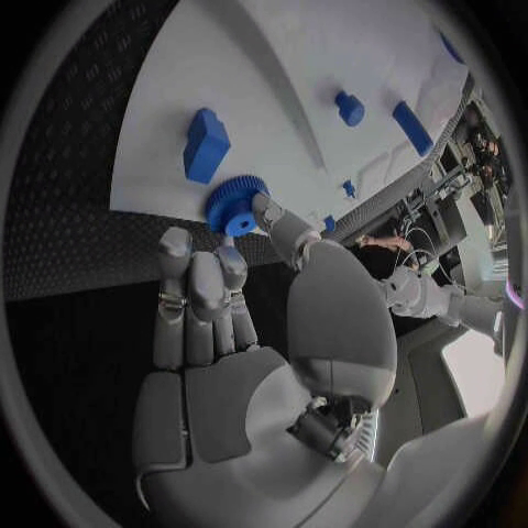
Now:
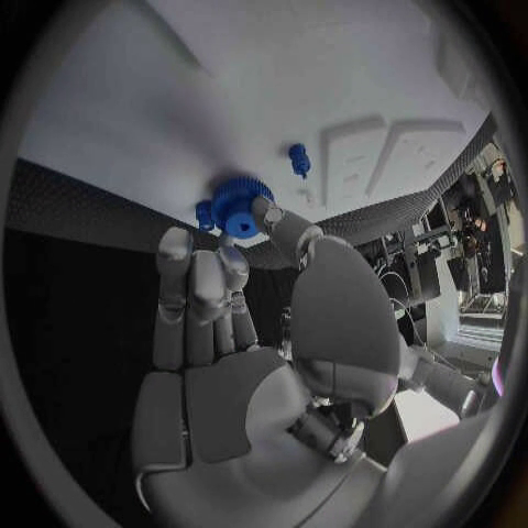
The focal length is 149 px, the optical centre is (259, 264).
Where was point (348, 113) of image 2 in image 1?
[371, 160]
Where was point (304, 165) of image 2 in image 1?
[353, 192]
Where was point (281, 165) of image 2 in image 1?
[338, 191]
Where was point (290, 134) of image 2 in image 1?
[345, 178]
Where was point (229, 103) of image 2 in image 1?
[324, 177]
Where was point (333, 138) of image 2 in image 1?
[364, 173]
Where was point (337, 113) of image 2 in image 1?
[366, 162]
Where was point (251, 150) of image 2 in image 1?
[327, 190]
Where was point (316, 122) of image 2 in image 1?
[356, 169]
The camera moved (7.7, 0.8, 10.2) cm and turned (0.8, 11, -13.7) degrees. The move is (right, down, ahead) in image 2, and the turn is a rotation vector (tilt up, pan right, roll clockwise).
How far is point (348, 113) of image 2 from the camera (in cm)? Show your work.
Match in image 1: (371, 160)
Lens distortion: too large to triangulate
Depth by eye ≈ 6.8 cm
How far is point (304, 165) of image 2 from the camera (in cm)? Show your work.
Match in image 1: (353, 192)
Lens distortion: too large to triangulate
Depth by eye ≈ 9.4 cm
